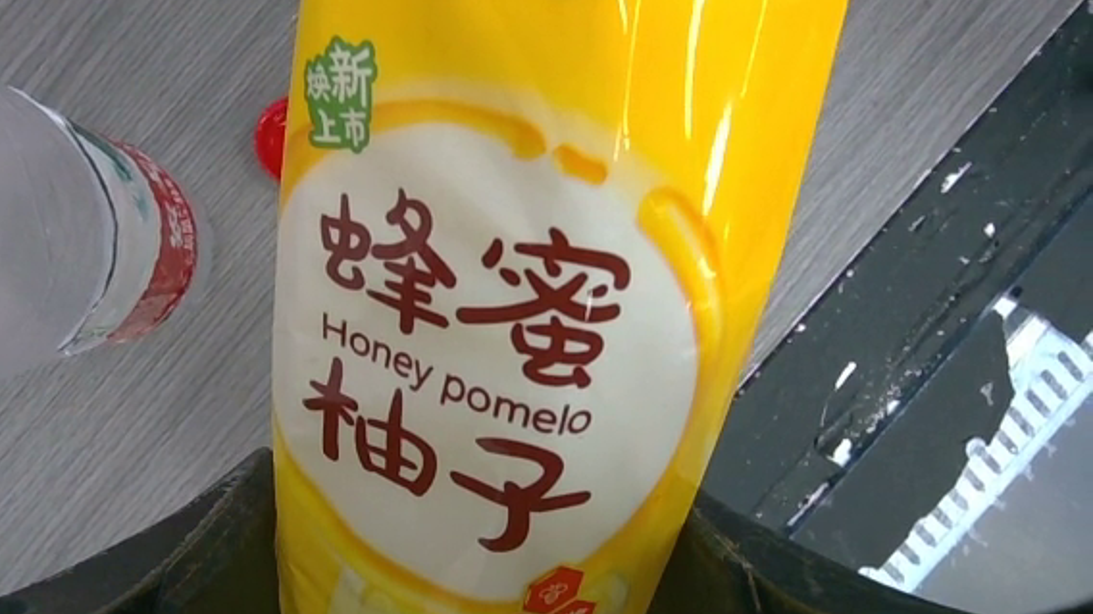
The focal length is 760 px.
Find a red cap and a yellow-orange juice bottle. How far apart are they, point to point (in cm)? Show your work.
Red cap: at (270, 133), depth ≈ 26.7 cm
Yellow-orange juice bottle: at (557, 108), depth ≈ 6.8 cm
Difference in the image plane ≈ 10.1 cm
Depth difference = 26.7 - 6.8 = 19.9 cm
Straight-line distance = √(difference in the image plane² + depth difference²) = √(10.1² + 19.9²) = 22.3 cm
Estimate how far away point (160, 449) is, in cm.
28.3
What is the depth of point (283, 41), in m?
0.27
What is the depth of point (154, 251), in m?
0.19
